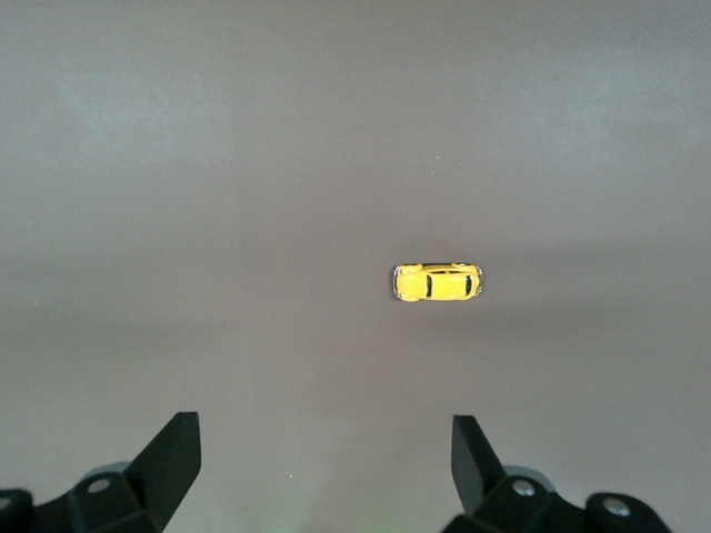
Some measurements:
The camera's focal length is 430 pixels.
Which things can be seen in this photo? A yellow toy car and two black gripper fingers
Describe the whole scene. A small yellow toy car rests on a plain grey surface, a little right of the centre. Two black gripper fingers reach in from the bottom left and bottom right corners. The rest of the surface is empty apart from a few tiny specks and soft reflections of light.
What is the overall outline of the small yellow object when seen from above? A rounded oblong
What depth does the camera see the car seen at column 437, row 282 at? Tell me briefly. That's 20.9 in.
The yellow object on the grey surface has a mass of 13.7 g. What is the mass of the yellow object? 13.7 g
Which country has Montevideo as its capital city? Uruguay
